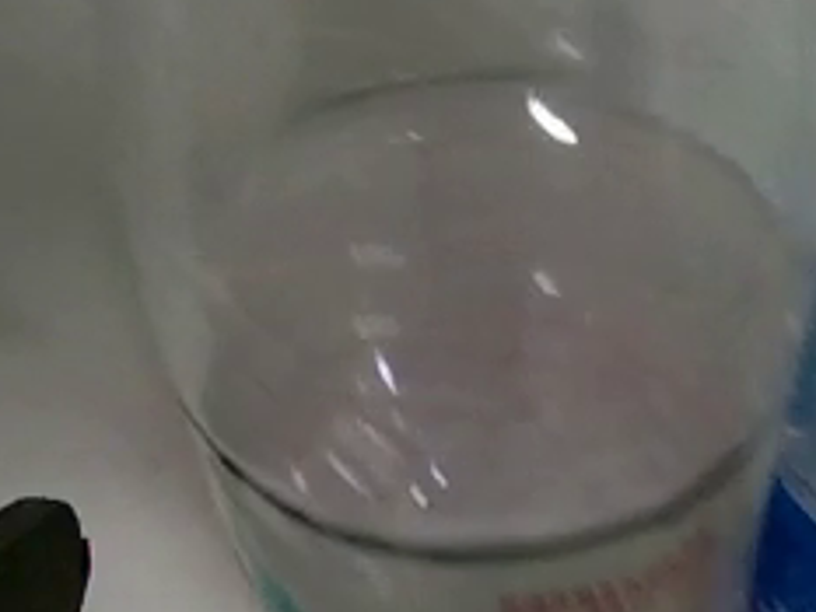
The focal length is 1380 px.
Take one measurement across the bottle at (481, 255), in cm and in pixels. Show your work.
Real size ≈ 8.1 cm
Opposite edges: (138, 259), (803, 252)
Size in pixels = √((803 − 138)² + (259 − 252)²) = 665 px
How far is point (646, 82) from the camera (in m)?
0.163
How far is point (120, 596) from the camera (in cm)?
21.7
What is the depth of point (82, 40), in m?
0.144
